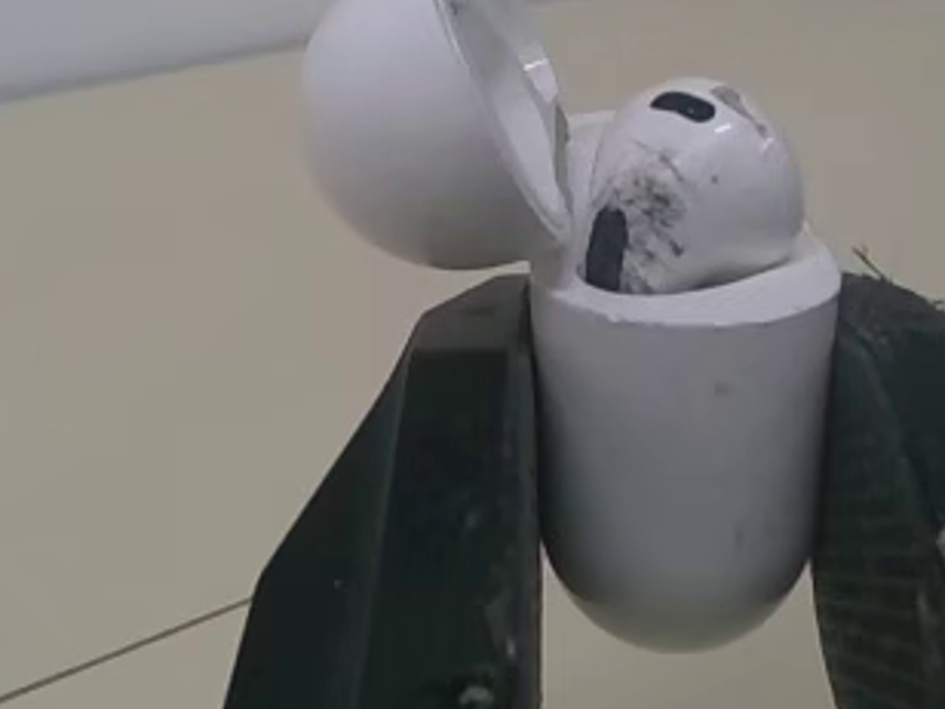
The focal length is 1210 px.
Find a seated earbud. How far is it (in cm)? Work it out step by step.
Location: (694, 194)
Edges: (590, 187), (802, 187)
Size in the image = 802 - 590 = 212 px
Actual size ≈ 1.4 cm
Distance = focal length · actual size / size in the image = 1210 · 1.4 / 212 = 8.0 cm
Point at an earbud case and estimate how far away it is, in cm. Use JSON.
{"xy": [679, 397], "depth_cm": 7.5}
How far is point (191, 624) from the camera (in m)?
0.236
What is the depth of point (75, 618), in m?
0.238
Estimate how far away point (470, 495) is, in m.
0.065
